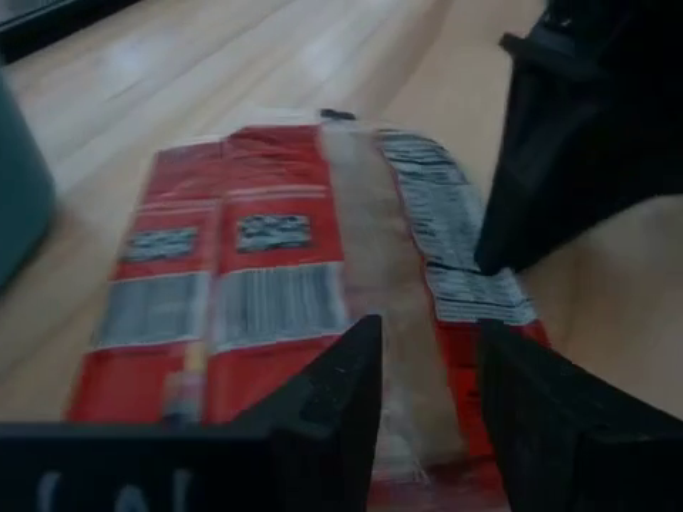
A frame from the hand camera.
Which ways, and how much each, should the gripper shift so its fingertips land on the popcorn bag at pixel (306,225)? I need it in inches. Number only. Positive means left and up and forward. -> [1.7, 0.3, 2.9]
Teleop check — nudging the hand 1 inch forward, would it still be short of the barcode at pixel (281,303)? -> yes
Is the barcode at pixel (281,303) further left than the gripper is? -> yes
